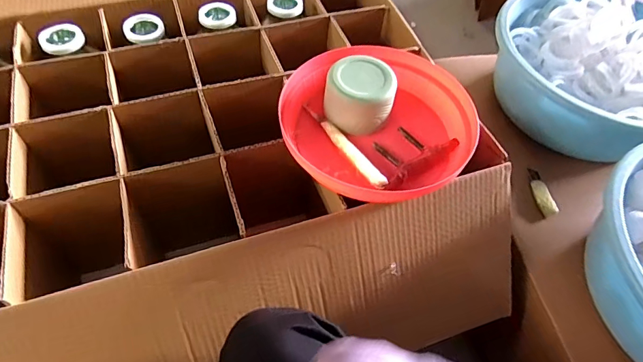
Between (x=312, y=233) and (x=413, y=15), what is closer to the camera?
(x=312, y=233)

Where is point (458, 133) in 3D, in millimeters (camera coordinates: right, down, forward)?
(172, -60, 514)

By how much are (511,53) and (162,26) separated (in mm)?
560

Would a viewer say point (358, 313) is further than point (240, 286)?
Yes

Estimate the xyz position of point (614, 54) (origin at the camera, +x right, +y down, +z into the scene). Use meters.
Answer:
(0.522, -0.225, 0.725)

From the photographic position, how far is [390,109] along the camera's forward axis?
0.509 m

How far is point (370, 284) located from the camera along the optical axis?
1.625 ft

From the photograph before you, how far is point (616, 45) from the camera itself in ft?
2.369

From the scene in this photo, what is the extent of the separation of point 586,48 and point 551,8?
0.415ft

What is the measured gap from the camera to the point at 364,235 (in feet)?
1.541

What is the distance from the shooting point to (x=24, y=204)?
45.4 centimetres

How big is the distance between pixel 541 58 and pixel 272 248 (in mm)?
579

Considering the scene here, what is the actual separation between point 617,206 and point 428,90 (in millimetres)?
266

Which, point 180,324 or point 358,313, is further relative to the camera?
point 358,313

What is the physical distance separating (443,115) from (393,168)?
11.9cm

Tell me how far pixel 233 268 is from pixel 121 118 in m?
0.265

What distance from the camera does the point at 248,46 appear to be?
663 mm

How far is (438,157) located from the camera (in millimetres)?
478

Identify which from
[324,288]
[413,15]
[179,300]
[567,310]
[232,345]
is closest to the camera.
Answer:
[232,345]

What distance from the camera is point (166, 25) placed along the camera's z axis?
0.654 metres

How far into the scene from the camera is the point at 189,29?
2.277ft

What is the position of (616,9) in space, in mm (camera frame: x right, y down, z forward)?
(540, -315, 747)

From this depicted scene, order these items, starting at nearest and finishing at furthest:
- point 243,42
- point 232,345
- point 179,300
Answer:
point 232,345
point 179,300
point 243,42
